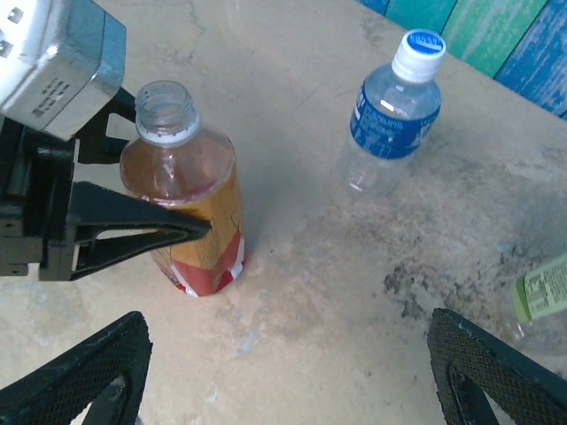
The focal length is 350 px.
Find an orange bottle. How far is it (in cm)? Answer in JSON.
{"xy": [177, 168], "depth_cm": 18.2}
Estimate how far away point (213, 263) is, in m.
0.25
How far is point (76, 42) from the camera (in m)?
0.11
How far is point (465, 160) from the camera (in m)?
0.38
